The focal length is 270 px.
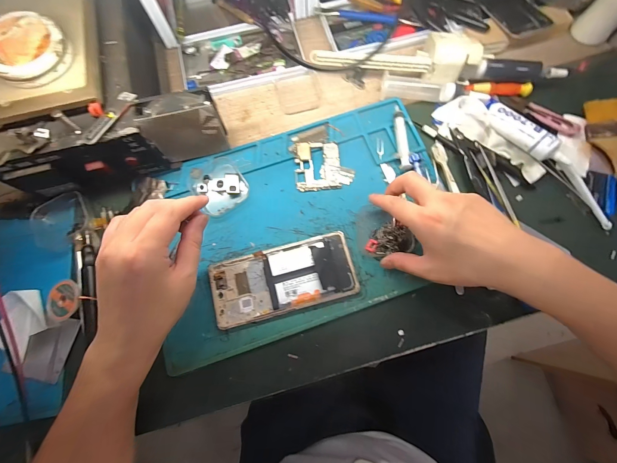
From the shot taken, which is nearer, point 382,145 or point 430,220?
point 430,220

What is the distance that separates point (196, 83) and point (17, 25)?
180mm

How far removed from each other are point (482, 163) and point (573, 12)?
30.8cm

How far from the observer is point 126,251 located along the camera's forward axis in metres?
0.202

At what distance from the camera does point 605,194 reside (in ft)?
1.119

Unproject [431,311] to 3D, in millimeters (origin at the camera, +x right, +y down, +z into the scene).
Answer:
(141, 92, 314)

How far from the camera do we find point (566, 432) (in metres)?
0.883

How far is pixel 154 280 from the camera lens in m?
0.212

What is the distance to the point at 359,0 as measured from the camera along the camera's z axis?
418 millimetres

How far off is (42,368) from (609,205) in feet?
2.252

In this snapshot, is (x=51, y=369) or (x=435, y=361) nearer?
(x=51, y=369)

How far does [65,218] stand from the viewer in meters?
0.352

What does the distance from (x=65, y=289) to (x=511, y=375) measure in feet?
4.253

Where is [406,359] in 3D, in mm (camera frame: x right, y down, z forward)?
(213, 276, 591)

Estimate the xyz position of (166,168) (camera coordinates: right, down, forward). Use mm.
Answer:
(-185, -82, 357)

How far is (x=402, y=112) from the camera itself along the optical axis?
0.371m

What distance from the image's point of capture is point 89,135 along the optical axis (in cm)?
27.5

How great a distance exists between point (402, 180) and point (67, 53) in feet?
1.197

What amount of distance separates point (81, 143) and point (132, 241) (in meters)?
0.153

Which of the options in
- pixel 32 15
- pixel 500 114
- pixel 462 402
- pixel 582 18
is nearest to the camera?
pixel 32 15

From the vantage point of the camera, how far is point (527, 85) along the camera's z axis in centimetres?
37.3

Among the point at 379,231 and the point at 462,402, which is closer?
the point at 379,231

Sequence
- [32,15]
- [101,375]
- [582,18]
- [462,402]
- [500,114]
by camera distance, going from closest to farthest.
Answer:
[101,375], [32,15], [500,114], [582,18], [462,402]
